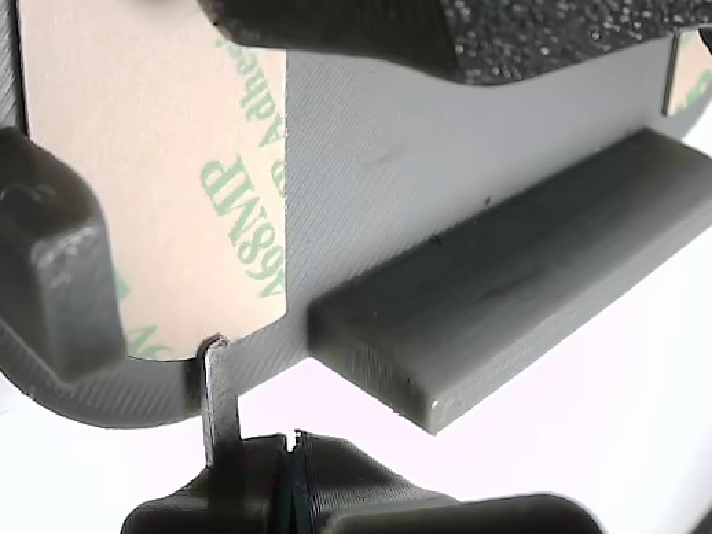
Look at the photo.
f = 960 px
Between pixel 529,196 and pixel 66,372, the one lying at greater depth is pixel 529,196.
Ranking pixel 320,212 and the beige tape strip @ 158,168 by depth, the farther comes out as pixel 320,212.
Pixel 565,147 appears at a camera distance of 5.9 in.
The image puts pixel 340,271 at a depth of 4.8 in.
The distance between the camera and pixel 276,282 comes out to 4.4 in.
